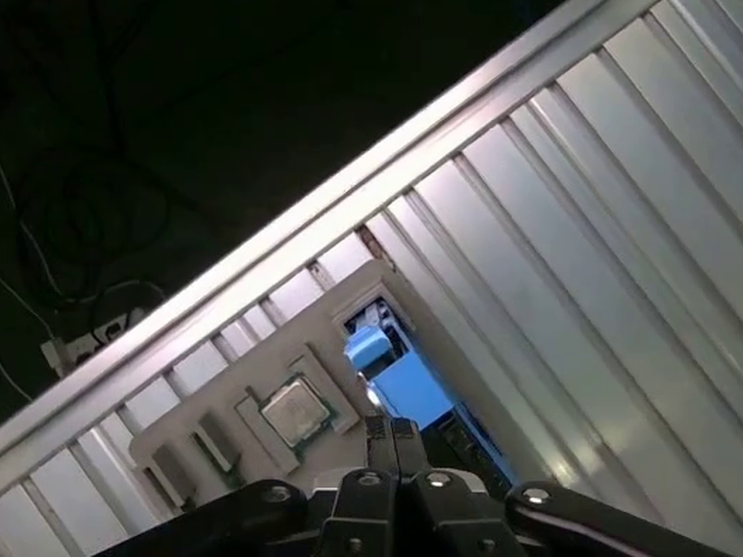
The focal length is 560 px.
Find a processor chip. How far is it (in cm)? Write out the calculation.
Position in the image: (295, 409)
Edge pixels: (277, 390), (314, 433)
Apparent span = √((314 − 277)² + (433 − 390)²) = 57 px
Actual span ≈ 3.5 cm
Distance = focal length × actual span / apparent span = 560 × 3.5 / 57 = 34.4 cm
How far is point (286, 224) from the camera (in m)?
0.369
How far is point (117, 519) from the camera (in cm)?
36.3
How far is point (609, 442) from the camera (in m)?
0.359
